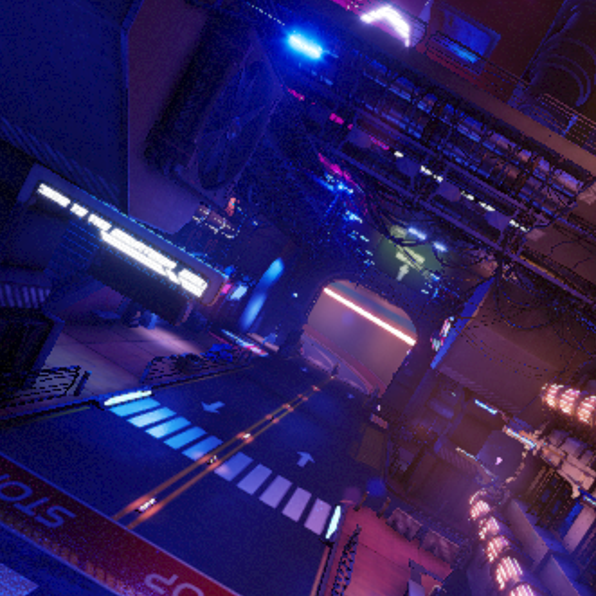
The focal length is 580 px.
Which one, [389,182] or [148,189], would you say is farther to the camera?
[389,182]

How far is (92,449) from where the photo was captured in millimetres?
19246

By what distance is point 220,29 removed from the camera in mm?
15964

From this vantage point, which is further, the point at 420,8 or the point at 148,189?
the point at 420,8

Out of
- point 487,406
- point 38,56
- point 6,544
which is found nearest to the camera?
point 6,544

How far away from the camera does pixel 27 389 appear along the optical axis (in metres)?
20.8

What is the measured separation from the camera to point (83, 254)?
114 ft

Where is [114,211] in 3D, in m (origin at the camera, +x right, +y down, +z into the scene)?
(-4.27, -1.90, 14.80)

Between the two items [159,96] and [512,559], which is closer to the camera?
[512,559]

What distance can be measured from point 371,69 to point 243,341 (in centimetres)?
3326

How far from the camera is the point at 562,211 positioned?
27297 millimetres

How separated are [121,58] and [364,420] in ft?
136

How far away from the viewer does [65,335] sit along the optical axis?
28.9 meters

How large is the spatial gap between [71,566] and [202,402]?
57.4 feet

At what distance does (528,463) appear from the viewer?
18341 millimetres

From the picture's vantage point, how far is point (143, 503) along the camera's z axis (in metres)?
17.4

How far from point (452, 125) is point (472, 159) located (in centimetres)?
205

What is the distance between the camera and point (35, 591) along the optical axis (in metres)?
11.8

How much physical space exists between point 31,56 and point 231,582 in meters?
14.0

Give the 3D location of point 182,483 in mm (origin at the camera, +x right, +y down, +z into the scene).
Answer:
(-4000, 6613, 20031)

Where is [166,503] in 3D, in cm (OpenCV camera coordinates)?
(-414, 661, 1807)

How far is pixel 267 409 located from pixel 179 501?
17654mm

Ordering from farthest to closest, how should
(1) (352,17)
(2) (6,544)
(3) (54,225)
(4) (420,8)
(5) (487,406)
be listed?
1. (4) (420,8)
2. (1) (352,17)
3. (3) (54,225)
4. (5) (487,406)
5. (2) (6,544)
